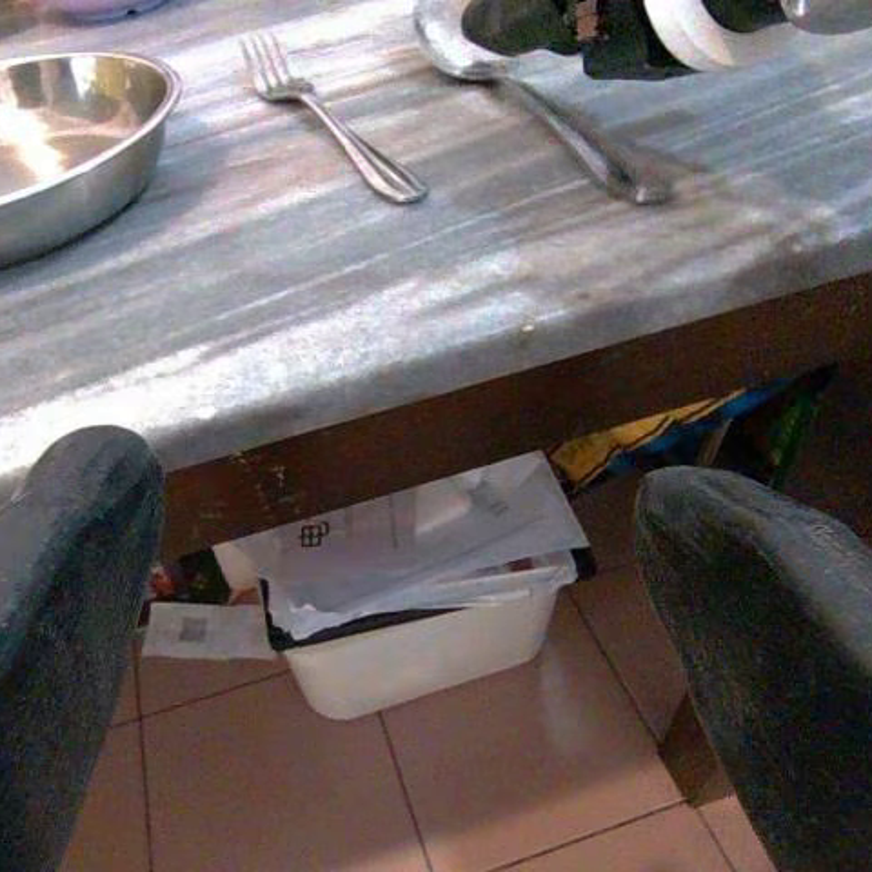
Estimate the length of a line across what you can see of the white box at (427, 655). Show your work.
Real size ≈ 27.1 cm
Edge pixels: (302, 688), (547, 625)
Size in the image = √((547 - 302)² + (688 - 625)²) = 253 px
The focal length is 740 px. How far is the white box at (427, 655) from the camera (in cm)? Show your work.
Distance = focal length · real size / size in the image = 740 · 27.1 / 253 = 79.3 cm
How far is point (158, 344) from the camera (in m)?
0.225
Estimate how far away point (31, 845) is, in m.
0.065
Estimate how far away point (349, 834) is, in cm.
77.1
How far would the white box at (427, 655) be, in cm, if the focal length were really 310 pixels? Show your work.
Distance = focal length · real size / size in the image = 310 · 27.1 / 253 = 33.2 cm
